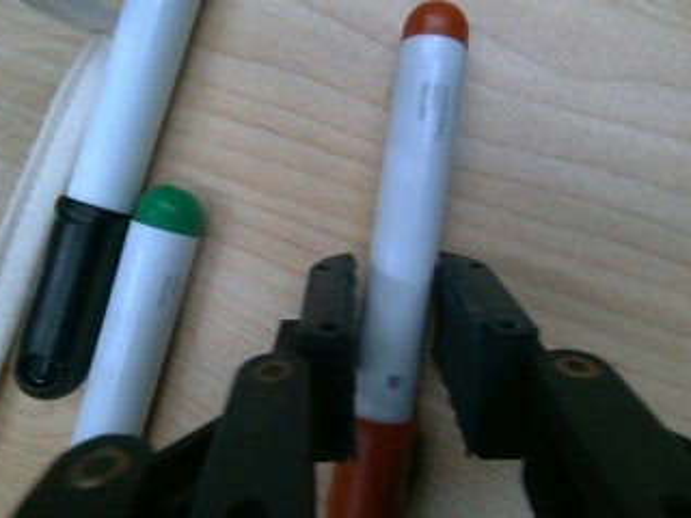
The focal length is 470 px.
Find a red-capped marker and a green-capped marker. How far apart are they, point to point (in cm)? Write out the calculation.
Red-capped marker: pixel (413, 182), depth ≈ 9.8 cm
Green-capped marker: pixel (145, 303), depth ≈ 10.5 cm
Difference across the image ≈ 6.4 cm
Depth difference = 10.5 - 9.8 = 0.7 cm
Straight-line distance = √(difference across the image² + depth difference²) = √(6.4² + 0.7²) = 6.4 cm
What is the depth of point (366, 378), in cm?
8.3
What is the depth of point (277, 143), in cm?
11.5
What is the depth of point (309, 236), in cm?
11.5
